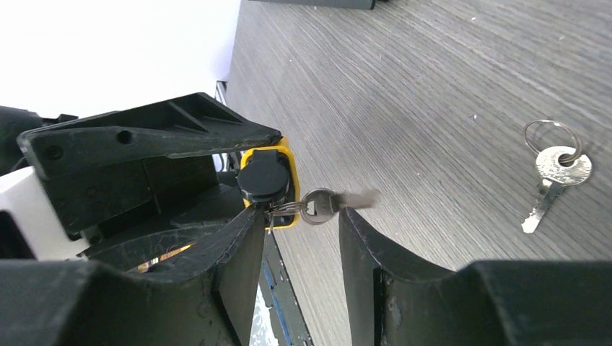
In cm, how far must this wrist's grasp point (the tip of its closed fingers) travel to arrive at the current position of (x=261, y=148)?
4.0

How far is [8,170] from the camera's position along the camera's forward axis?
20.7 centimetres

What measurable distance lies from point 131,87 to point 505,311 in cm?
77.5

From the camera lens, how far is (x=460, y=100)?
0.18 meters

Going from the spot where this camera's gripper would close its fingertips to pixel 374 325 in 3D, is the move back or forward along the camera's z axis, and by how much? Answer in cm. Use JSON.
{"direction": "back", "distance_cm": 8.0}

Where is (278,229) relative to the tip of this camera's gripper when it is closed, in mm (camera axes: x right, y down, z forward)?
(-37, 61, 286)

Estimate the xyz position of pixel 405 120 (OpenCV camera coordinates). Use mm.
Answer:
(69, -38, 221)

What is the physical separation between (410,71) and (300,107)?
0.553 ft

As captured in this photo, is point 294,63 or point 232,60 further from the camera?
point 232,60

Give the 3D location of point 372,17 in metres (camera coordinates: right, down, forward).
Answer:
(0.052, -0.125, 0.247)

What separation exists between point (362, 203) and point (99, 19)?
1.956 ft

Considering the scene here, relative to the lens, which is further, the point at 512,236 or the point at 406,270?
the point at 512,236

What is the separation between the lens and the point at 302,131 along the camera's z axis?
36.3cm

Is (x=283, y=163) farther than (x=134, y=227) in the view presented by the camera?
No

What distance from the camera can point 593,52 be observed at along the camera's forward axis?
127 mm

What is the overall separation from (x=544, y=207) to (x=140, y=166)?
223mm

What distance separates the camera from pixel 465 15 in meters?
0.18

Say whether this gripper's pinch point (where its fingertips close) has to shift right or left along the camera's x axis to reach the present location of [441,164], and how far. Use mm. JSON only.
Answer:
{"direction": "right", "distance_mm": 87}

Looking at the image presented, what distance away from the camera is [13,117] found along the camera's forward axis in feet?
0.69

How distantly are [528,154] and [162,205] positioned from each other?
0.714 ft

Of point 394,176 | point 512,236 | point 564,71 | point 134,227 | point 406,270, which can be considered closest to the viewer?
point 406,270

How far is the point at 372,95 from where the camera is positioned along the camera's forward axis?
250 millimetres

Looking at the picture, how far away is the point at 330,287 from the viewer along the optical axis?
31.8 centimetres

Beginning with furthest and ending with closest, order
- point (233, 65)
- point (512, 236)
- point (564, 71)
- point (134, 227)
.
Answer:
point (233, 65) → point (134, 227) → point (512, 236) → point (564, 71)

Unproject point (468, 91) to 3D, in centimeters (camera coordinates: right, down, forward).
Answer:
(9.1, -4.7, 17.6)

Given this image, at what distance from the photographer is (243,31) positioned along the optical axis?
1.807 feet

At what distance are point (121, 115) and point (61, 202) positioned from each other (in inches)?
2.28
